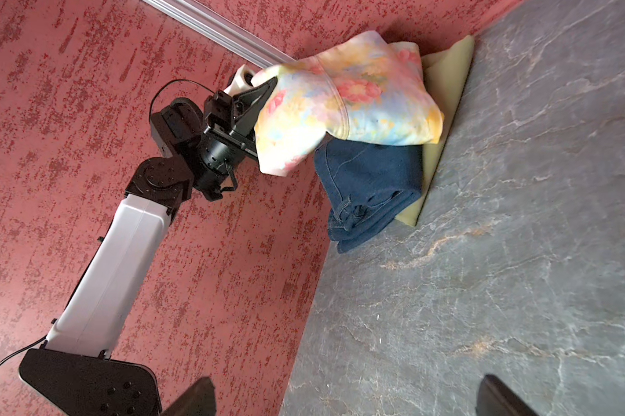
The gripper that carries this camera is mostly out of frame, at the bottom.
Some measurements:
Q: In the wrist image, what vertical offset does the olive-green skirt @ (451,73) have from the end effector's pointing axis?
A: 8.1 cm up
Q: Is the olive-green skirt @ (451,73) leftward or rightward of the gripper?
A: Right
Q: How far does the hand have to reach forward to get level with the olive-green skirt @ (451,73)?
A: Roughly 35.4 cm
